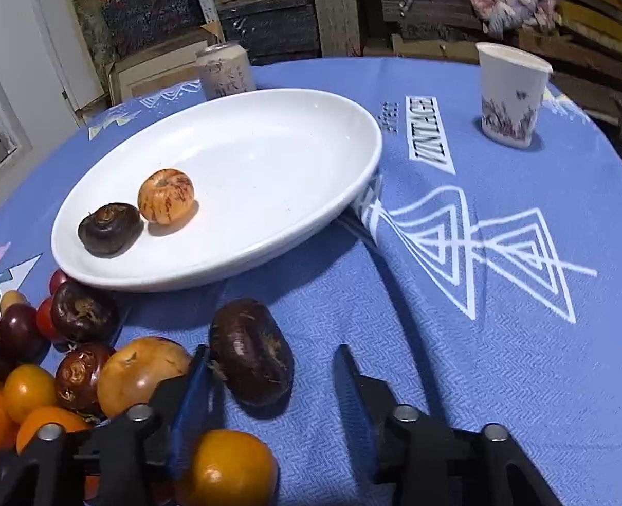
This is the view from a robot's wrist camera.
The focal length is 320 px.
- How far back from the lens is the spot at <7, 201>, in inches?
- approx. 14 in
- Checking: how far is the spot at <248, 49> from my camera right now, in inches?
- approx. 45 in
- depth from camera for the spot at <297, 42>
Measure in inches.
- approx. 43 in
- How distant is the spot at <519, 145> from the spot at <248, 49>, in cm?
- approx. 127 cm
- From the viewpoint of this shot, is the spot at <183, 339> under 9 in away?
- yes
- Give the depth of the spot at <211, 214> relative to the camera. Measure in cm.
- approx. 20 cm
